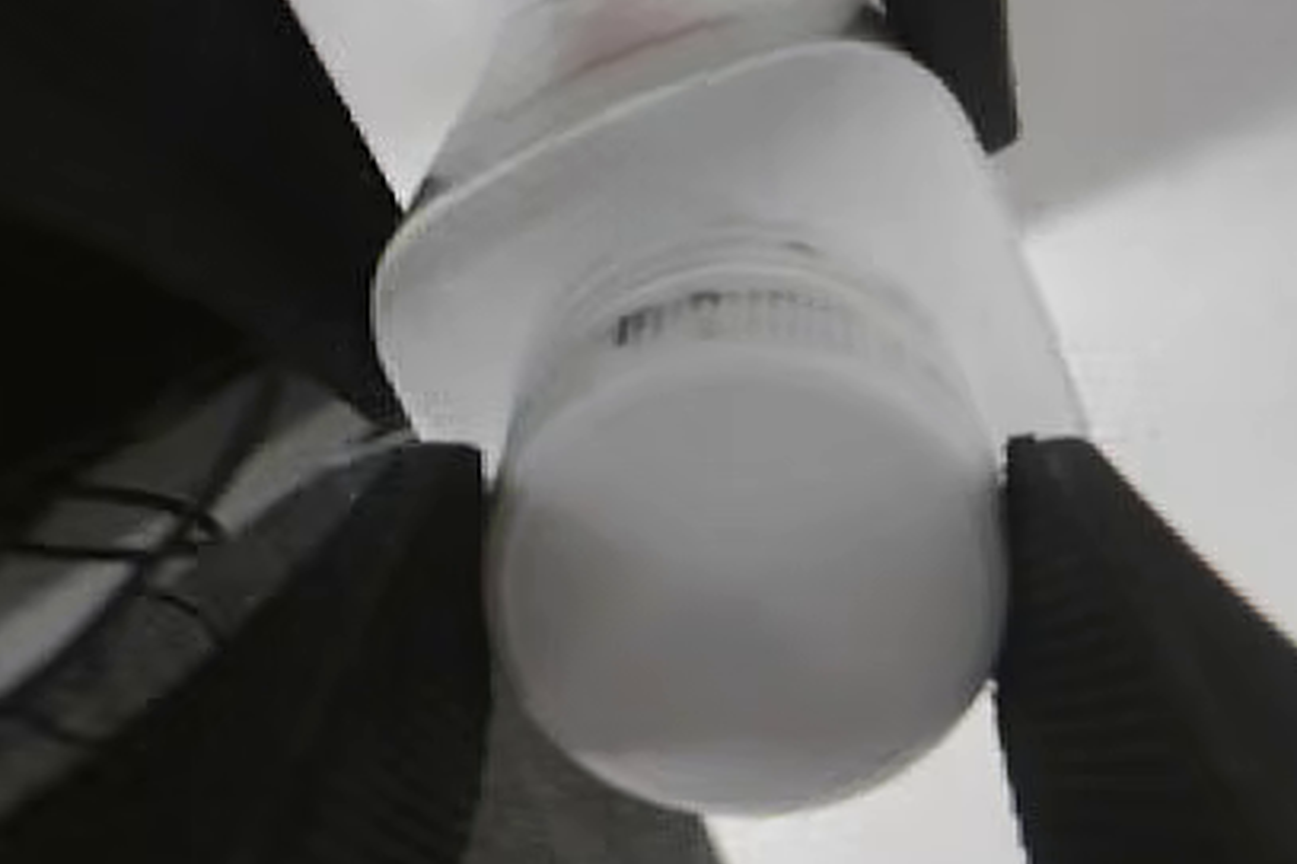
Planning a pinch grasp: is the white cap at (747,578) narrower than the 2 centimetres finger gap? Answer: no
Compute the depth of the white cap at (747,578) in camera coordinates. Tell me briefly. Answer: Looks like 11.4 centimetres.
